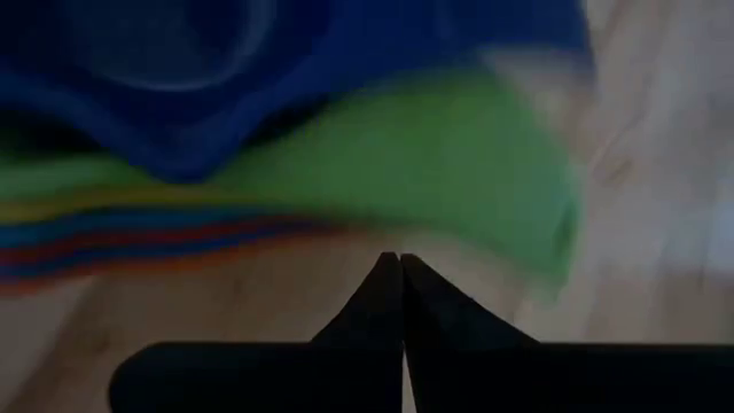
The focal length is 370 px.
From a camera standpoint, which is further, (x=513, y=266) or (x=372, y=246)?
(x=513, y=266)

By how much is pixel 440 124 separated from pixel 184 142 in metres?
0.094

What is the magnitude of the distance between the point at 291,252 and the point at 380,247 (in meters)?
0.032

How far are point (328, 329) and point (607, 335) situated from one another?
0.184m

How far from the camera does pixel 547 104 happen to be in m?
0.180

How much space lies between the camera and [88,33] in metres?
0.097

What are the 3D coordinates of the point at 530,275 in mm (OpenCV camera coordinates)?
(72, 29, 166)

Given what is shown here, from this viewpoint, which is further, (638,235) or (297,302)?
(638,235)

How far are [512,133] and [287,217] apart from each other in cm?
10.9

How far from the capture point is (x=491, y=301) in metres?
0.154

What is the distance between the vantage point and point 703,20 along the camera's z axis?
266mm

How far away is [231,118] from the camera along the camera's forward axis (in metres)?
0.111

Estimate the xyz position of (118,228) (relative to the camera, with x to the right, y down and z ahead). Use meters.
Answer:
(-0.066, 0.005, 0.097)

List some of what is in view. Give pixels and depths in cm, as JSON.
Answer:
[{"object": "green handle", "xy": [482, 218], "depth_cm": 15.4}]

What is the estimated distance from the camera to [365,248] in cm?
12.9

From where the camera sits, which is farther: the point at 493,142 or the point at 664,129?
the point at 664,129

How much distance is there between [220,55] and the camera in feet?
0.364

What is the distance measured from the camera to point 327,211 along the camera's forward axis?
0.123m
